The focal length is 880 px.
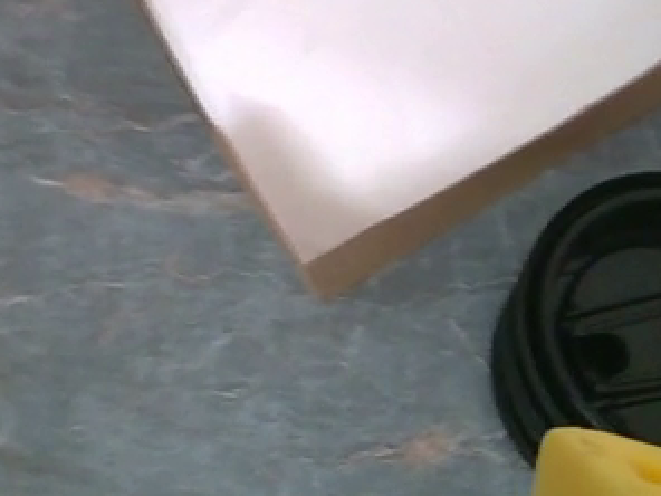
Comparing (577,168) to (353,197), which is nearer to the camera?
(353,197)

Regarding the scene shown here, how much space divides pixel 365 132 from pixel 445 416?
0.335ft

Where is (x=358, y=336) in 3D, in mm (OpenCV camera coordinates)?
(9, 31, 323)

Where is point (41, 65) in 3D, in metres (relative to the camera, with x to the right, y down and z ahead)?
(-0.126, -0.079, 0.365)

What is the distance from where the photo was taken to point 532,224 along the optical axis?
328 mm

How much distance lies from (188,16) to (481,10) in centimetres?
11.3

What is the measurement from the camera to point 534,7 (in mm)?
324

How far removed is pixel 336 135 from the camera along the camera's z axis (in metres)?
0.316

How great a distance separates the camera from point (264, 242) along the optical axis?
33.5 centimetres

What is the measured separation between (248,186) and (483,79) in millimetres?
93

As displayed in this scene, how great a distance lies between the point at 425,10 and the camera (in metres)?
0.326

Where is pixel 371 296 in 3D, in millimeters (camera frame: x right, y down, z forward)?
(14, 17, 326)

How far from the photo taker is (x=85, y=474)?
319 millimetres

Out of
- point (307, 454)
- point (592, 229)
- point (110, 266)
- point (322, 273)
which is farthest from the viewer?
point (110, 266)

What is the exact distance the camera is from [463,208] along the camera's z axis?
1.021ft

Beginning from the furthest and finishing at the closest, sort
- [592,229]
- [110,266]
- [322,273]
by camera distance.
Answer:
1. [110,266]
2. [322,273]
3. [592,229]

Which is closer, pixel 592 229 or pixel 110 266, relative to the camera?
pixel 592 229

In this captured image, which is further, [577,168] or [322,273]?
[577,168]

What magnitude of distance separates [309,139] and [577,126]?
92 millimetres

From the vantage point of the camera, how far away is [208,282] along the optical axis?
1.094ft

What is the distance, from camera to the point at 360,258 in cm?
29.9

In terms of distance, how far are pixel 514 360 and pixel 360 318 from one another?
0.255 ft

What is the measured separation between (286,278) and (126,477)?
0.092 m
